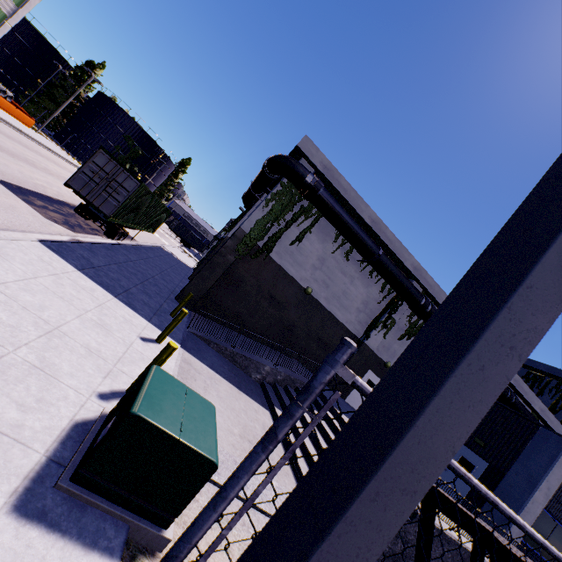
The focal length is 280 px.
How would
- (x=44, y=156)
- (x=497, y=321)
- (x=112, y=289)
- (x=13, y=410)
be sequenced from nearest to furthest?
(x=497, y=321) < (x=13, y=410) < (x=112, y=289) < (x=44, y=156)

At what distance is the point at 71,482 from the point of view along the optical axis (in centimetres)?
309

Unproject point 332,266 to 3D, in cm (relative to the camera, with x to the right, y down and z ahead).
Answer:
(303, -85, 1656)

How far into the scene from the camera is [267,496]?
5801 millimetres

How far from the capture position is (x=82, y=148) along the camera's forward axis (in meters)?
50.5

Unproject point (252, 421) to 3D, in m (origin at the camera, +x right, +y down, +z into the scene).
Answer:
(-0.86, 4.23, 8.48)

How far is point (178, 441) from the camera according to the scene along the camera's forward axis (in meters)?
3.34

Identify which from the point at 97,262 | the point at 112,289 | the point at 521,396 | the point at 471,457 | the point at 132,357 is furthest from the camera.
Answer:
the point at 521,396

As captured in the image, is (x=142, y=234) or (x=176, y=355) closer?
(x=176, y=355)

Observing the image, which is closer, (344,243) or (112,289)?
(112,289)

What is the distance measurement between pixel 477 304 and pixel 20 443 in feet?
14.8

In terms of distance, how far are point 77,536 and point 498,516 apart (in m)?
14.4

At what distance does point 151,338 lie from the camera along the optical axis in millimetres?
8047

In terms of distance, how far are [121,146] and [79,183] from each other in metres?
49.3

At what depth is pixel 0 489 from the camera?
265cm

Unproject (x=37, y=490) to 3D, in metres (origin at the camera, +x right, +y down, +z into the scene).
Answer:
(-2.48, 2.13, 2.86)

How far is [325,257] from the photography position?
1639 centimetres

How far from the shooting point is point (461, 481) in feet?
40.8

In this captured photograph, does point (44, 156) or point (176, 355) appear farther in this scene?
point (44, 156)

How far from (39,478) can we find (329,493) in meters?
3.82

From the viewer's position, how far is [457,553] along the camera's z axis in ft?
24.8

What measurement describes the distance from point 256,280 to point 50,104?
200 feet

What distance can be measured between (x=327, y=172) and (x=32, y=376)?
14.2 metres
